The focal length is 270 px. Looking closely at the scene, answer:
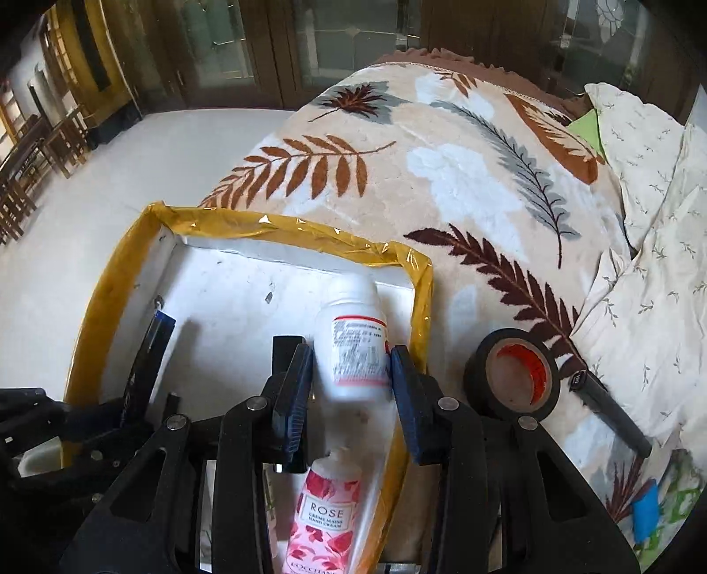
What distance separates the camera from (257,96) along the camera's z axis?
1078mm

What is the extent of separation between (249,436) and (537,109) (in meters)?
0.442

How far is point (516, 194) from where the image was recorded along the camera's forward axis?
0.198 m

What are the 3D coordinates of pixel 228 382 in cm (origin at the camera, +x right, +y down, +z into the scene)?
(-7.1, 5.4, 14.0)

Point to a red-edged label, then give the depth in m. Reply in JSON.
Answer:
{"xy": [356, 336], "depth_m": 0.117}

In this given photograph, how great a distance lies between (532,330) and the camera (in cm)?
15.2

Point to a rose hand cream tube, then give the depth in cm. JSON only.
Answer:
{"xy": [325, 512], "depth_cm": 9.7}

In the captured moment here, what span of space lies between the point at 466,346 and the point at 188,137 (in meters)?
1.551

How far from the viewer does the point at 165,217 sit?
14.4 cm

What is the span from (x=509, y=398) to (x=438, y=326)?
6.4 cm

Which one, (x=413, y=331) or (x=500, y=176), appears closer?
(x=413, y=331)

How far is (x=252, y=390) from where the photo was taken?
0.456 ft

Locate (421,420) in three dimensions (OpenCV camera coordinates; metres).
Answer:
(0.021, 0.040, 0.073)

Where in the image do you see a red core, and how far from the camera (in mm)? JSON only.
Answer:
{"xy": [515, 373], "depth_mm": 141}

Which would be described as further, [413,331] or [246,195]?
[246,195]

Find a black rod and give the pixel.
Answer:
[612, 409]

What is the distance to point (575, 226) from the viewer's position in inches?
7.19

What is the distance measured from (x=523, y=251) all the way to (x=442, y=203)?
0.074 m

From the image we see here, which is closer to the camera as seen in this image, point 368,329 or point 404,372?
point 404,372

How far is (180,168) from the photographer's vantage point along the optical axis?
951 mm

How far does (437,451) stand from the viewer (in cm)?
6.5
